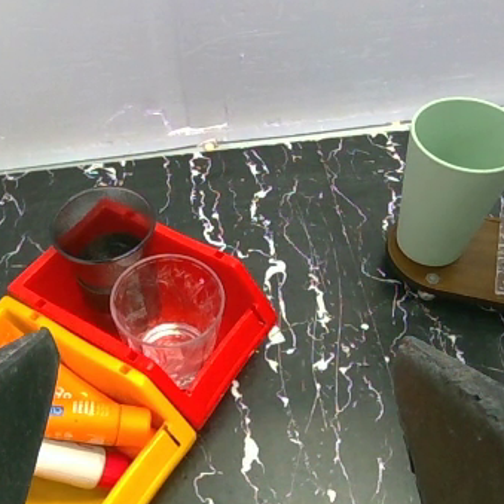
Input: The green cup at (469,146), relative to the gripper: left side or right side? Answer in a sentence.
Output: Relative to the end effector, the green cup at (469,146) falls on the right.
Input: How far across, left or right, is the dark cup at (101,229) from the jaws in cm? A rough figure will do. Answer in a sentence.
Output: Lining my fingers up with the dark cup at (101,229) takes a sideways move of 11 cm to the left.
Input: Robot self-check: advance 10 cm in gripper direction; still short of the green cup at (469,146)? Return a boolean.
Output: true
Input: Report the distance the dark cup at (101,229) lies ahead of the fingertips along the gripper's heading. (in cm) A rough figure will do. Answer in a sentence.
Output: Only counting the approach direction, the dark cup at (101,229) is forward of the fingertip plane by 27 cm.
